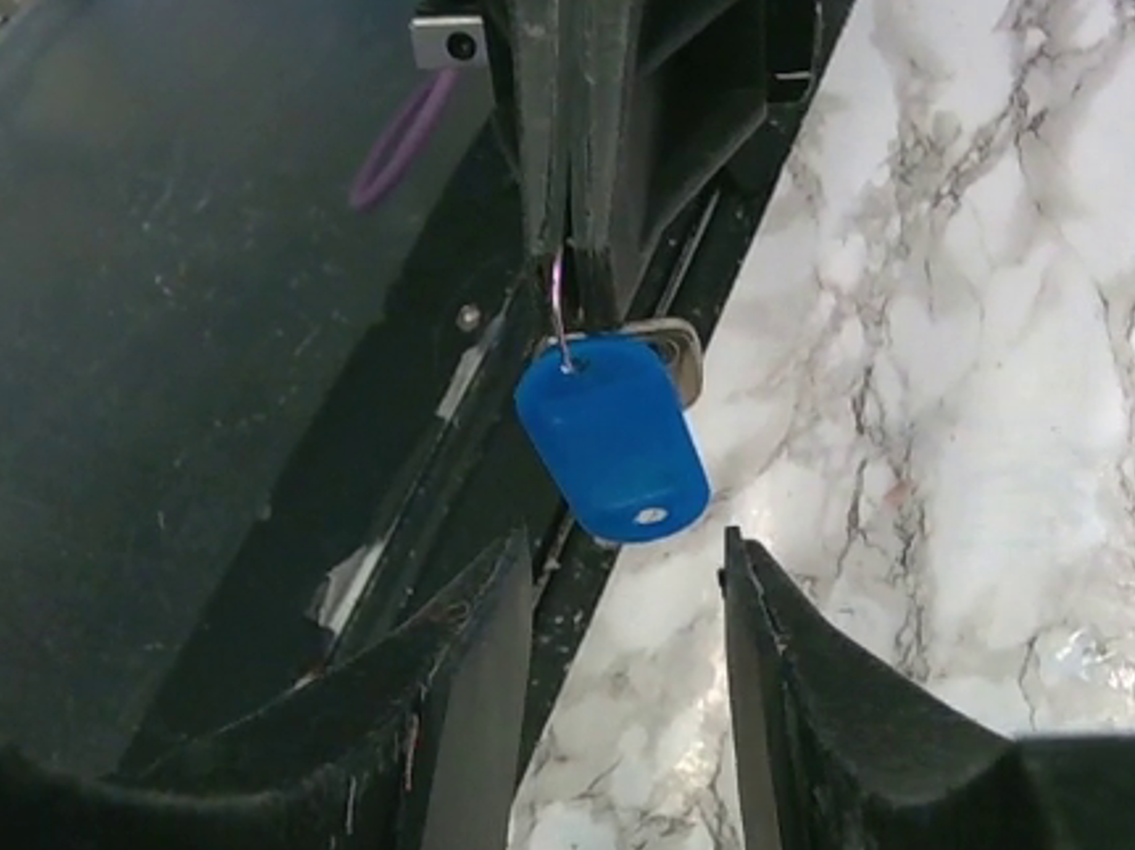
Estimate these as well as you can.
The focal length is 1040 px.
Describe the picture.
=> Dark gripper fingers hold a metal ring with a blue tag above the border between a dark, scuffed surface and a white marble-patterned one.
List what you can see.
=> I can see a blue tag on a metal ring, a metal piece behind it, black gripper jaws, a purple loop, a dark surface and a white marble-patterned surface.
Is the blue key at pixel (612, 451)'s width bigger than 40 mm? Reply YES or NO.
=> NO
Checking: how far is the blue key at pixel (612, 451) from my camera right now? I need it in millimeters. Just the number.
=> 146
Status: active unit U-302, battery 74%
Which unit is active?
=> The active unit is U-302.
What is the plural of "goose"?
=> The plural of "goose" is "geese".
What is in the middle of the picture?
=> It is a blue plastic key tag or fob on a thin metal ring.
